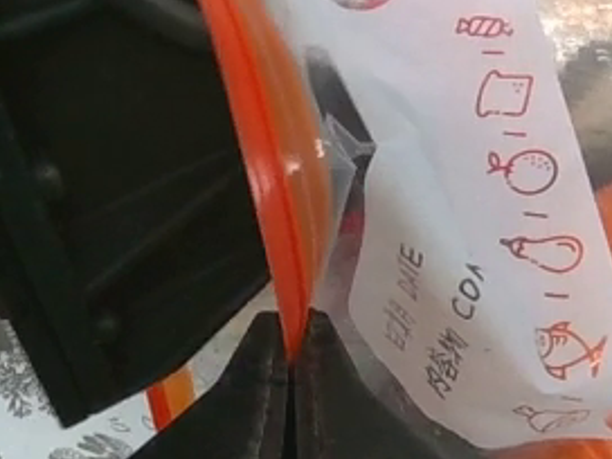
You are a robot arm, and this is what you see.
pixel (426,201) z-depth - 0.153m
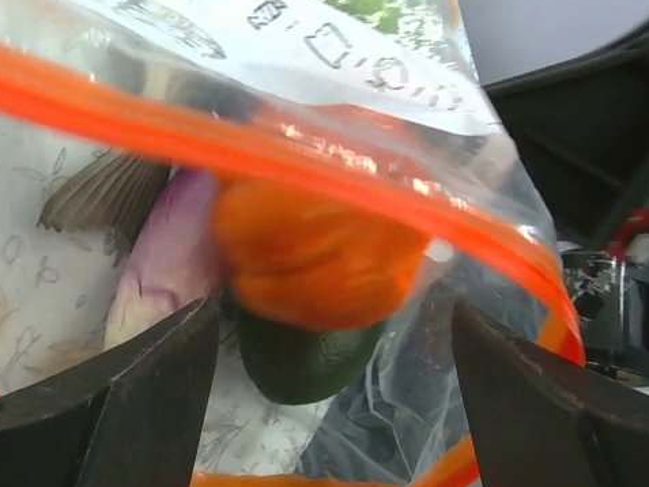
pixel (510,86) z-depth - 0.182m
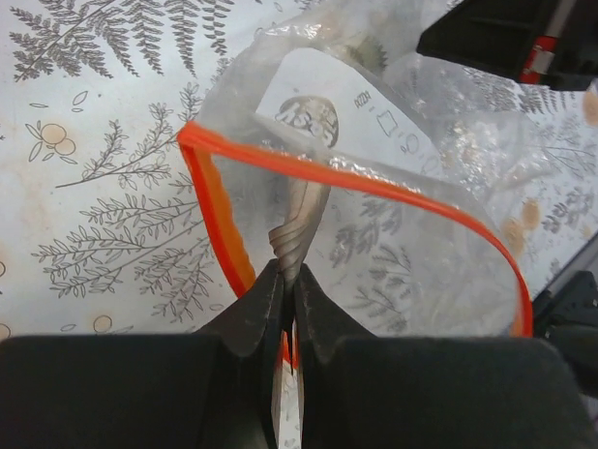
pixel (68,186) z-depth - 0.177m
